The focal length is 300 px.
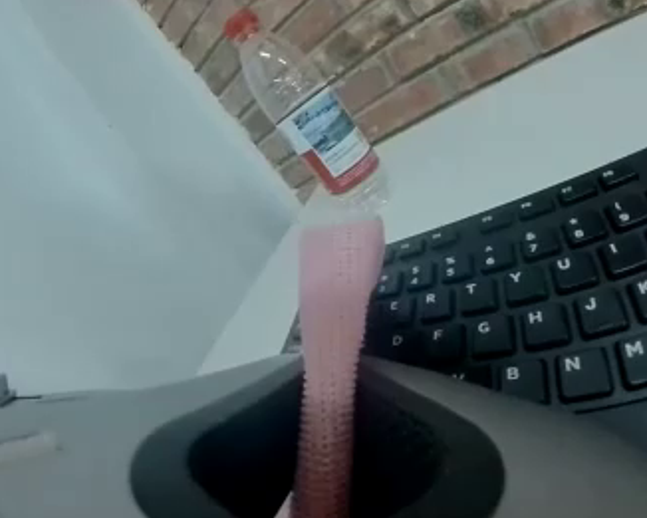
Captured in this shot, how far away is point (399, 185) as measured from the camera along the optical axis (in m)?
0.303

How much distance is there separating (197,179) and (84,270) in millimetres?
226

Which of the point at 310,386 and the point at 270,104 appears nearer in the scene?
the point at 310,386

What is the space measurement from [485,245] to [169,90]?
553 millimetres

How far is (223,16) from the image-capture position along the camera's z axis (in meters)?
0.380

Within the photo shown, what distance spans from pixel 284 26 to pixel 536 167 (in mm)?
402

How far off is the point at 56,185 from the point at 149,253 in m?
0.173

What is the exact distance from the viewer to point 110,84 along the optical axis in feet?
1.231

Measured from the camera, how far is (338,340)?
0.298ft

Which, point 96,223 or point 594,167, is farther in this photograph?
point 96,223

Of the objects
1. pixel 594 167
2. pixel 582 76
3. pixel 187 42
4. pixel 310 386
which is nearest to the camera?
pixel 310 386

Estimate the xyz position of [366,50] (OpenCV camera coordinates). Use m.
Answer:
(0.060, -0.291, 0.356)

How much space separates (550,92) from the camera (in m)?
0.224

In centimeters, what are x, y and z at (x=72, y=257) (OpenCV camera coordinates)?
(-35.9, 0.8, 36.2)

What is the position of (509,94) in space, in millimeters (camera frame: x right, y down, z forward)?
(218, -186, 281)

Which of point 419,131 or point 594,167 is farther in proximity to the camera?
point 419,131

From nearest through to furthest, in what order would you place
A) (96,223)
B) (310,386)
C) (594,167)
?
1. (310,386)
2. (594,167)
3. (96,223)

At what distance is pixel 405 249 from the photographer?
6.65 inches

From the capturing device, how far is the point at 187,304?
1.468 ft

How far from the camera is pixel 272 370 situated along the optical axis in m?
0.088

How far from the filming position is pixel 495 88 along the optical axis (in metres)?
0.316

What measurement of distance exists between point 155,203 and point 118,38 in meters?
0.314

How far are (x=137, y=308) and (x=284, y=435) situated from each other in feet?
1.362
